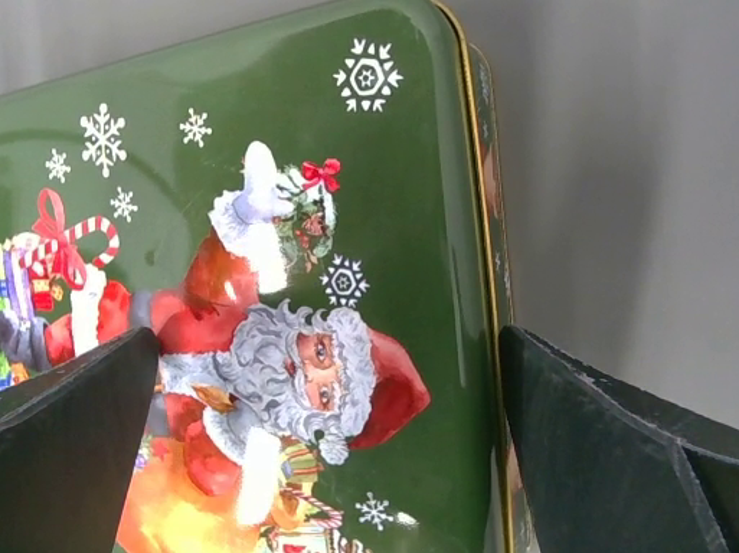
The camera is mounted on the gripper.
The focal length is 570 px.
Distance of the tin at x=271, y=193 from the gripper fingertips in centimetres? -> 4.0
